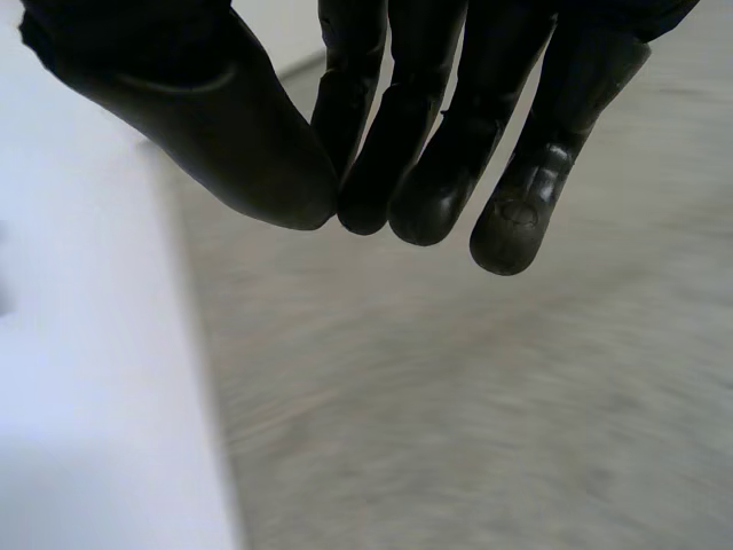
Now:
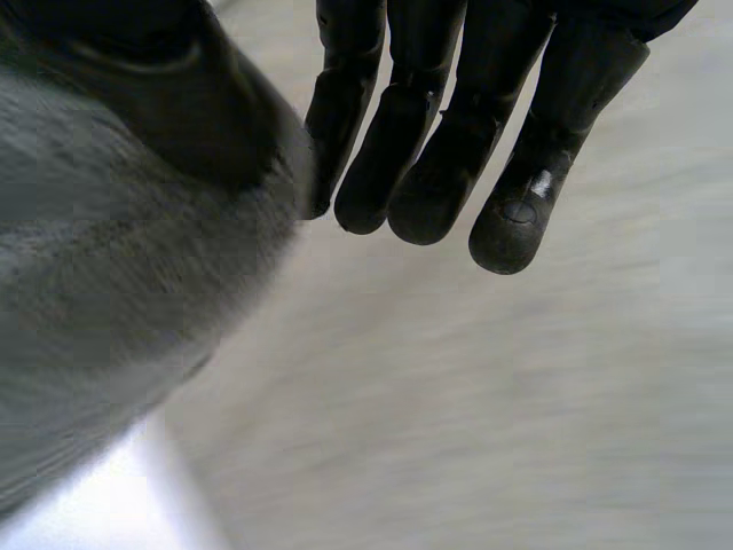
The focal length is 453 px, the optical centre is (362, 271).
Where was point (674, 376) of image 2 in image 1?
out of view
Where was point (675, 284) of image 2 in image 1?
out of view
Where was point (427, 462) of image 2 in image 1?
[477, 526]
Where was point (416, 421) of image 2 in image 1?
[474, 481]
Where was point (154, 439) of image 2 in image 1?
[221, 424]
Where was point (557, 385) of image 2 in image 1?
[633, 489]
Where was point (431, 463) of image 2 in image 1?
[480, 528]
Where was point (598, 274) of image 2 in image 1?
[704, 384]
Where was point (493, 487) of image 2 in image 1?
out of view
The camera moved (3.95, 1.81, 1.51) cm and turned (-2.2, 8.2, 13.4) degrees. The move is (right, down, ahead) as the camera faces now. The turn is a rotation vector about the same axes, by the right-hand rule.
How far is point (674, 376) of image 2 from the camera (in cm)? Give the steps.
Same point in image 1: out of view, so can't triangulate
Depth ≈ 46.8 cm
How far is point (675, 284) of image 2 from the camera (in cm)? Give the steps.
Same point in image 1: out of view, so can't triangulate
Depth ≈ 49.5 cm
